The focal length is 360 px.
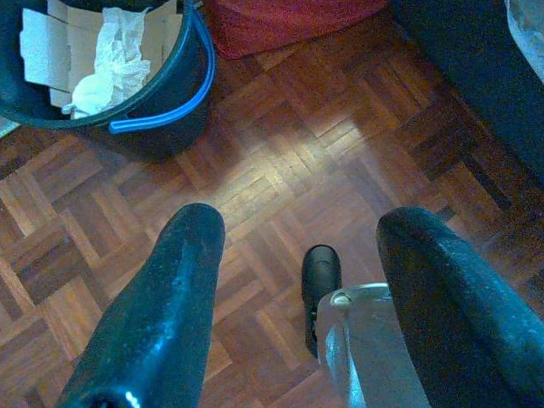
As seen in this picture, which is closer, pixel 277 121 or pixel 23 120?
pixel 23 120

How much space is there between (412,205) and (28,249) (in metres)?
0.750

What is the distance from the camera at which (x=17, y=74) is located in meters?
0.509

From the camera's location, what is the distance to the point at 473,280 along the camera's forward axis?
0.206 feet

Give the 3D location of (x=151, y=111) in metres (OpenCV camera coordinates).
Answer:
(-0.153, -0.117, 0.446)

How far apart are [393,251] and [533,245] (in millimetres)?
713

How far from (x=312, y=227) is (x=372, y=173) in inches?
6.08

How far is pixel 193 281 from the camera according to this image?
0.066 m

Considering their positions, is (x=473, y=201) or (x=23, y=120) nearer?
(x=23, y=120)

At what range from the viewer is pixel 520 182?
0.655 meters

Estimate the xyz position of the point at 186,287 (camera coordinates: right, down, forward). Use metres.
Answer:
(-0.016, 0.015, 0.064)

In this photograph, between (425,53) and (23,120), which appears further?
(425,53)

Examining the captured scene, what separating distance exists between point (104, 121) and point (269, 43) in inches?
15.74

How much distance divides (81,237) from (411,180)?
0.650 meters

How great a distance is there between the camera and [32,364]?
658 mm

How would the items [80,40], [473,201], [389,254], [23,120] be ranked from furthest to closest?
[473,201] > [80,40] > [23,120] > [389,254]

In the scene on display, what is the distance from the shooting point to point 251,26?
2.067 feet

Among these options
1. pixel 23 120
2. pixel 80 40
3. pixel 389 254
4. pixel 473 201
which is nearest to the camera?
pixel 389 254

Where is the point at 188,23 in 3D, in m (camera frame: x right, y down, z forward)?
(-0.103, -0.224, 0.430)

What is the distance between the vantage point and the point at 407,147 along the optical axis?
674 mm

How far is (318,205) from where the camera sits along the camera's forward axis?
0.667 meters

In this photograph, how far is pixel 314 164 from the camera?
26.72 inches

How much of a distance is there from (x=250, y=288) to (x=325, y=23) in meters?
0.521
